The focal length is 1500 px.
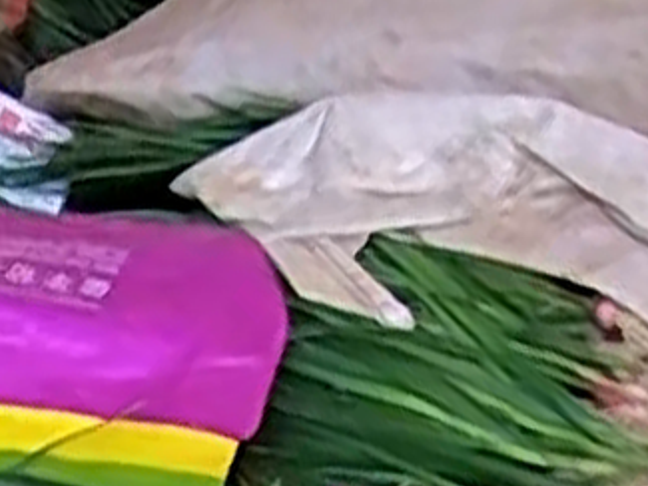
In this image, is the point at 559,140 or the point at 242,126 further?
the point at 242,126

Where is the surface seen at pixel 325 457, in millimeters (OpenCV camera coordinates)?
(1, 119, 832)

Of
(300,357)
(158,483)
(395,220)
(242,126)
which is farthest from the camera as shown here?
(242,126)

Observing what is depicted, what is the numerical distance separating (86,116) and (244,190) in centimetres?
23.7

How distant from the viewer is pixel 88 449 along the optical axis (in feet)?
2.620

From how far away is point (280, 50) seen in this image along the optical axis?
3.417ft

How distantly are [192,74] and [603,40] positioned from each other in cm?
31.4

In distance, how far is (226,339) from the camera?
839 mm

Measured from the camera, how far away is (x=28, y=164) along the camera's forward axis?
1.226 metres

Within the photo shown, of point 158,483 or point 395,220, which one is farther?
point 395,220

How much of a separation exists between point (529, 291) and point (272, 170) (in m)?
0.218

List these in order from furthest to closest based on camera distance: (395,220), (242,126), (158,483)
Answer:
1. (242,126)
2. (395,220)
3. (158,483)

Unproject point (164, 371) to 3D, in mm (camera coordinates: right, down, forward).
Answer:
(-86, 70, 818)

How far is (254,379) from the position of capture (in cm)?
82.0

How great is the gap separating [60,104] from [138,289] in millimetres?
383

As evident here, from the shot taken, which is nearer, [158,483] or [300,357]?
[158,483]

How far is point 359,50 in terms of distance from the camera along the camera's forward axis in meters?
1.009

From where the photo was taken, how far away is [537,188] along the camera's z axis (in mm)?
944

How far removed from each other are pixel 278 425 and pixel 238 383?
4.4 centimetres

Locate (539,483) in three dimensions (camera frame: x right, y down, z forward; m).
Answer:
(0.115, 0.129, 0.797)

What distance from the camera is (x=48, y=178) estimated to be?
1.225 m

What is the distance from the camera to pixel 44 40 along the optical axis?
1.382m
